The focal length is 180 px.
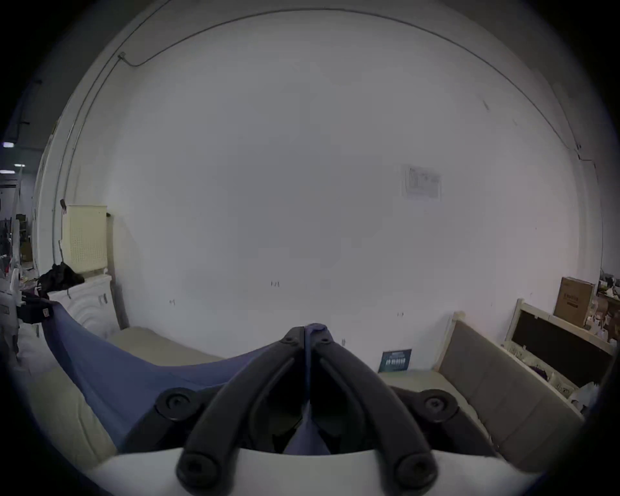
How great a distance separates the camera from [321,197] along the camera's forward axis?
804mm

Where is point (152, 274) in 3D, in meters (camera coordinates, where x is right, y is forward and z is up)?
(-0.976, 0.857, -0.165)

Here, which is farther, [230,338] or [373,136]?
[230,338]

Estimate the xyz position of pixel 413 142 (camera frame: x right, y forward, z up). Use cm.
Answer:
(54.5, 76.8, 55.9)

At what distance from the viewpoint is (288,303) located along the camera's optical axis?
0.840 meters

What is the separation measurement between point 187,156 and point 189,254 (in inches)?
21.87

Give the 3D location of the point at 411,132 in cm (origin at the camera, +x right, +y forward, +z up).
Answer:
(54.5, 76.3, 62.4)

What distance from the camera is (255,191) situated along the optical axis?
80.8 centimetres

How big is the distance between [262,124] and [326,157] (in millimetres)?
378

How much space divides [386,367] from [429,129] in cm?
138.3

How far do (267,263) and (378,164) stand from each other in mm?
708

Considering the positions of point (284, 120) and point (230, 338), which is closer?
point (284, 120)

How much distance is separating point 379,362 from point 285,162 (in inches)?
45.54

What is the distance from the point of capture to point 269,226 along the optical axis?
0.818 m

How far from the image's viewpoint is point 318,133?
78.0 cm

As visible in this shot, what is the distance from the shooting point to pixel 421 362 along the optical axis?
0.841m

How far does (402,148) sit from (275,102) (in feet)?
2.339

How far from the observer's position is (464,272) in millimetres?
807

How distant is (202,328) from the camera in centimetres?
86.3

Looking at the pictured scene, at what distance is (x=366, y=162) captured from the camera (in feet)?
2.579
